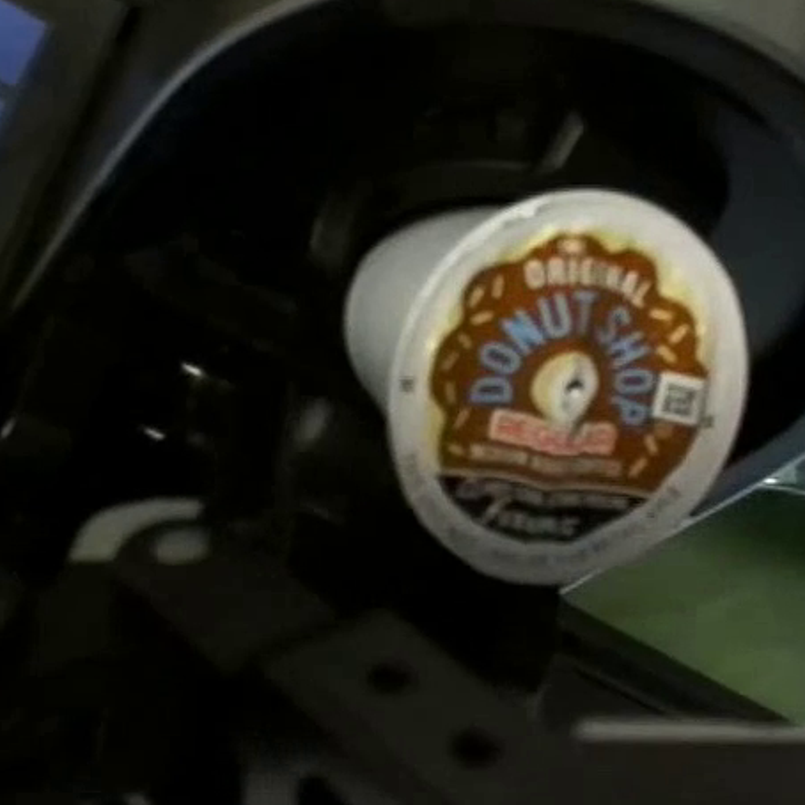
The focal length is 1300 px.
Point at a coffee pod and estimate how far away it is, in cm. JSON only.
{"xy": [541, 320], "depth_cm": 16.2}
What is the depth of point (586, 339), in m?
0.164
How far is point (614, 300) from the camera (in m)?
0.164
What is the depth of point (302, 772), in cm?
9.3
